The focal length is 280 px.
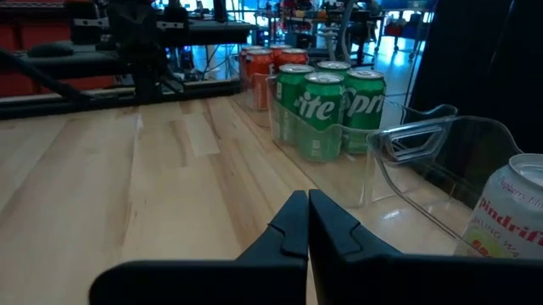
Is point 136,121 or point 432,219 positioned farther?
point 136,121

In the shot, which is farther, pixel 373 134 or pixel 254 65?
pixel 254 65

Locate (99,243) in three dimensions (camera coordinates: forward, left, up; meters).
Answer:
(0.276, 0.175, -0.091)

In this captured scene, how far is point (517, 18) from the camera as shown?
3.653 feet

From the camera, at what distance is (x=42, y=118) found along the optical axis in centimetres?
57.2

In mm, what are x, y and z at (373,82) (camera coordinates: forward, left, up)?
(388, -142, 101)

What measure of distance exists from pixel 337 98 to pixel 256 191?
168 millimetres

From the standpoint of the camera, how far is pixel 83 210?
32.0 cm

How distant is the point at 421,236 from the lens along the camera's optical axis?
11.12 inches

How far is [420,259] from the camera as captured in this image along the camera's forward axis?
3.6 centimetres

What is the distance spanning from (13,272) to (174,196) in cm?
15.6

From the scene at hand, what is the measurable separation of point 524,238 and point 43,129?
2.293 feet

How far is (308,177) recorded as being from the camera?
37.9cm

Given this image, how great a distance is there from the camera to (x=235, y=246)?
27.3 centimetres

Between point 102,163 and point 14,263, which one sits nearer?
point 14,263

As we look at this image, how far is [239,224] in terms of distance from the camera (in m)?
0.299

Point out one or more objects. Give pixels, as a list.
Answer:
- clear trays (421,135)

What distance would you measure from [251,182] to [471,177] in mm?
268
